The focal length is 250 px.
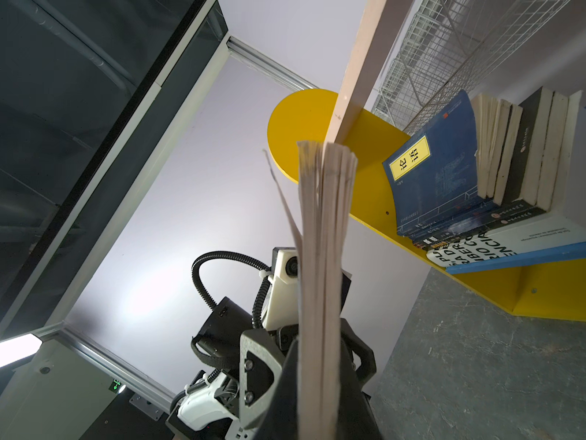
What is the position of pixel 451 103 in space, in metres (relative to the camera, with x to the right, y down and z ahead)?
(0.203, -0.139, 0.292)

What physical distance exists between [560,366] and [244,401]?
407 mm

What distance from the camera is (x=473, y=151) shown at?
0.256m

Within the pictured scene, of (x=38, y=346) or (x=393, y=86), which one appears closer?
(x=393, y=86)

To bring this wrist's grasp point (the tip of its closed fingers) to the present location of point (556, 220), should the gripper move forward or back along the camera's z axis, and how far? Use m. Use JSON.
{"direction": "forward", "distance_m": 0.107}

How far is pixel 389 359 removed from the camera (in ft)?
2.358

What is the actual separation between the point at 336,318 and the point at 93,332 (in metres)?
1.032

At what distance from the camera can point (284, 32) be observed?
2.341 feet

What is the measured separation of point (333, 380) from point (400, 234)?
0.380 meters

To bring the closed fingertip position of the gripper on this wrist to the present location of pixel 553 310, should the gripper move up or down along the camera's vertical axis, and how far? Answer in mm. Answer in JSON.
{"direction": "down", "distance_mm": 77}

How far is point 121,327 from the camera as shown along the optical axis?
83.7 cm

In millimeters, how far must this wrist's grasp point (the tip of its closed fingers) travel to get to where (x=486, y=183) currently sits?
258

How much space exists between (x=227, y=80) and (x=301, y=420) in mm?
1019

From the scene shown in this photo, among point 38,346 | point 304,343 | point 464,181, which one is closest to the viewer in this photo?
point 304,343

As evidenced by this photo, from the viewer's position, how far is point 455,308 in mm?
547

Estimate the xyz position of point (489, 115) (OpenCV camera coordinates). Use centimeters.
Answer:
(22.9, -11.4, 26.2)

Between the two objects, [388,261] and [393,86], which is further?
[388,261]

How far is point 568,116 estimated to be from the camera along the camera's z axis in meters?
0.231

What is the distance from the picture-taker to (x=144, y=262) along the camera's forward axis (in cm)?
85.4

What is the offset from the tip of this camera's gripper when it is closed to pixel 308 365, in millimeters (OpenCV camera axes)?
(-3, -9, -25)

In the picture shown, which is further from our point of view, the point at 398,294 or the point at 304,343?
the point at 398,294

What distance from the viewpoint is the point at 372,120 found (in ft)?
1.543

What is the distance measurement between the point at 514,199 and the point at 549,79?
37.6cm

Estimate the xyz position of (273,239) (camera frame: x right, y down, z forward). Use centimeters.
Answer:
(-6.1, 6.0, 84.6)

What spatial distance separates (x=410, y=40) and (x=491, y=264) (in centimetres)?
41.1

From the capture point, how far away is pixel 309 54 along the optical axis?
0.730m

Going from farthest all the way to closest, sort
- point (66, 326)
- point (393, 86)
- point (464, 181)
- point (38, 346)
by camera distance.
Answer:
point (66, 326) → point (38, 346) → point (393, 86) → point (464, 181)
